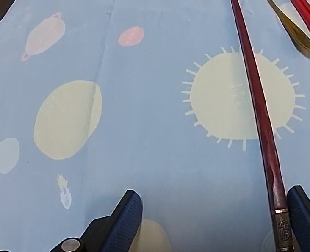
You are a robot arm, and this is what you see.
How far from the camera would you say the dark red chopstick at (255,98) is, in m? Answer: Approximately 0.14m
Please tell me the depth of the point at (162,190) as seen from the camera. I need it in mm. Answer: Approximately 125mm
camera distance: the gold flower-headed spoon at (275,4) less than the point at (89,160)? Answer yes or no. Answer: No
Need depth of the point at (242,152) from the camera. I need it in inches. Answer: Approximately 5in
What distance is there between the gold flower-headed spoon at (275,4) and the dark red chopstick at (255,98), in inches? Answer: Approximately 4in
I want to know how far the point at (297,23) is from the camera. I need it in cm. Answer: Approximately 16cm
